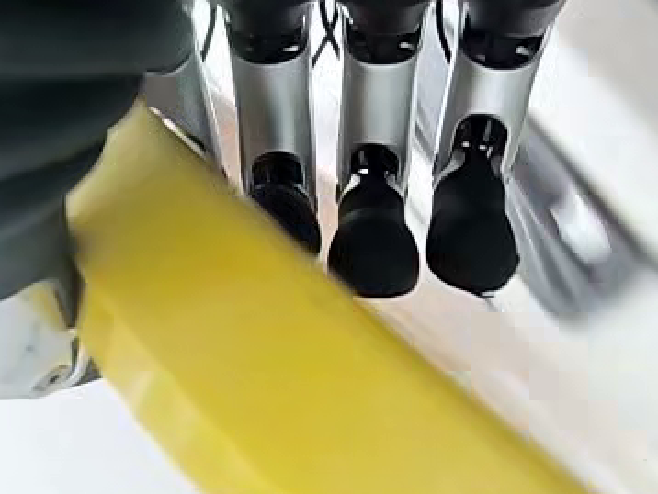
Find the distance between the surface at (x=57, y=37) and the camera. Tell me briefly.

The depth at the surface at (x=57, y=37) is 54mm.

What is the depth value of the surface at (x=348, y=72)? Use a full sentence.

The distance from the camera to the surface at (x=348, y=72) is 135mm.

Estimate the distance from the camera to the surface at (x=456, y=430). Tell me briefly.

The depth at the surface at (x=456, y=430) is 82mm.

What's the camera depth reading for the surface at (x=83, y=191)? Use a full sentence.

By my estimate, the surface at (x=83, y=191) is 92mm from the camera.

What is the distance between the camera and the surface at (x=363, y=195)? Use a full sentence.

The camera sees the surface at (x=363, y=195) at a depth of 143mm.

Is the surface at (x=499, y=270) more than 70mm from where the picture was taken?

yes

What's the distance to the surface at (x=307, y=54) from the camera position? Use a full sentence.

The z-distance from the camera to the surface at (x=307, y=54) is 124mm.

